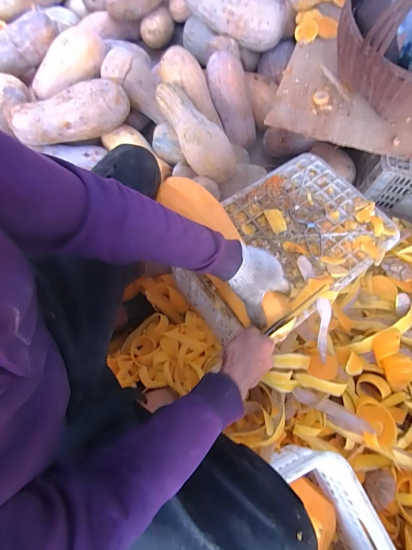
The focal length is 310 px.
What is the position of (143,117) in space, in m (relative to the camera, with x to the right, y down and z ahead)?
(-0.238, -0.602, 1.167)

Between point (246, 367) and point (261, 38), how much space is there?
1227 millimetres

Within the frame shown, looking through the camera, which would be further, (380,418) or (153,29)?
(153,29)

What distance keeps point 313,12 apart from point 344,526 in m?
1.530

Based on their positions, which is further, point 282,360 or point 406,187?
point 406,187

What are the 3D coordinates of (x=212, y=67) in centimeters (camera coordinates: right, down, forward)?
(2.2, -72.9, 107.8)

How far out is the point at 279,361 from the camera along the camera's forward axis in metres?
0.700

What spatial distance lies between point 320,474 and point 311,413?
132 millimetres

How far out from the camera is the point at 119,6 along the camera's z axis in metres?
1.227

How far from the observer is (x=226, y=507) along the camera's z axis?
379 millimetres

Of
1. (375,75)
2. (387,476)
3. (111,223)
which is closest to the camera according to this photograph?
(111,223)

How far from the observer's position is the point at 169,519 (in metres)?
0.368

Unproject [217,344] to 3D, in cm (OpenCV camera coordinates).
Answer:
(3.2, 18.3, 81.2)

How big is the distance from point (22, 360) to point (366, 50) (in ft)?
3.424

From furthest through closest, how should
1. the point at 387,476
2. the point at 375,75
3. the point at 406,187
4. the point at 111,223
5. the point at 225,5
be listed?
the point at 225,5
the point at 406,187
the point at 375,75
the point at 387,476
the point at 111,223

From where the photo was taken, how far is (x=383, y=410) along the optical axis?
701 millimetres

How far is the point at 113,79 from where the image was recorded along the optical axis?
3.319ft

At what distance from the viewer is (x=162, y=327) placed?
2.676ft

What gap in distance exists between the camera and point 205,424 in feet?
1.221

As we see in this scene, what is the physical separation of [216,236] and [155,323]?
429 millimetres

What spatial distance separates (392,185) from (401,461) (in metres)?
0.753

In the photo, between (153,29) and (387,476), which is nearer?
(387,476)

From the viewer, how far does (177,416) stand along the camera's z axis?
380mm
